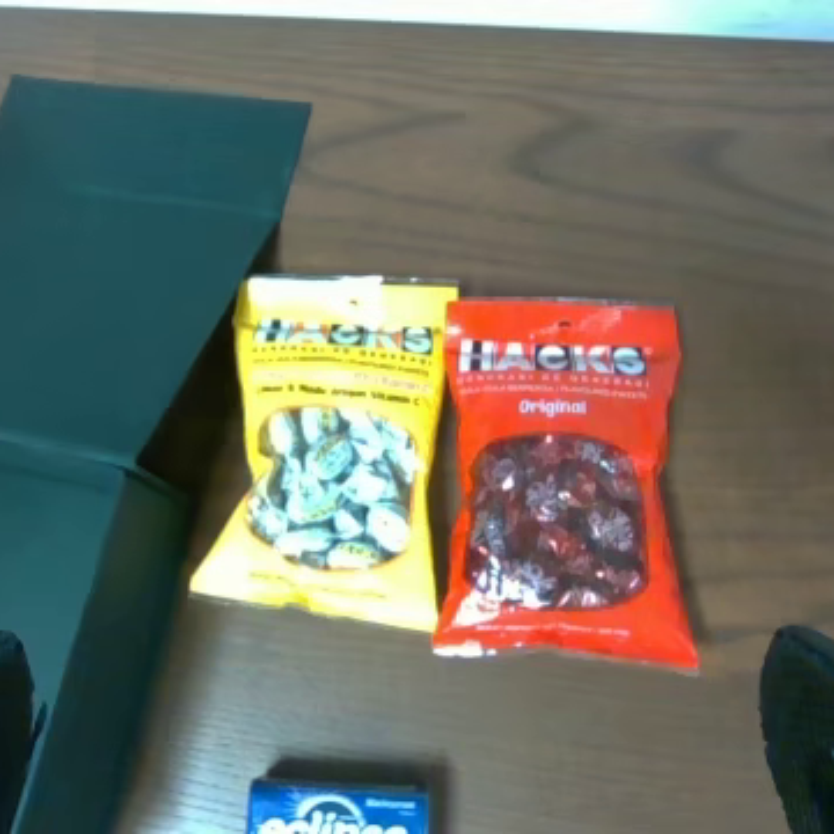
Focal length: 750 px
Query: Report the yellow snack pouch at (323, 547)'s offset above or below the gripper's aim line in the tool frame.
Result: 12.6cm down.
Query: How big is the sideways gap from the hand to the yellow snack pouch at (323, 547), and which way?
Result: 2.9cm to the left.
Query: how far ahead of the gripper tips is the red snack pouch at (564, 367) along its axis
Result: 26.1cm.
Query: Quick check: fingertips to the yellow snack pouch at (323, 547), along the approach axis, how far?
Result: 21.3cm.
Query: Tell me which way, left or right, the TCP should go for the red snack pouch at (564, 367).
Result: Right.
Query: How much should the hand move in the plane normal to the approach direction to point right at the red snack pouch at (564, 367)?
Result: 8.3cm to the right, 5.7cm down.
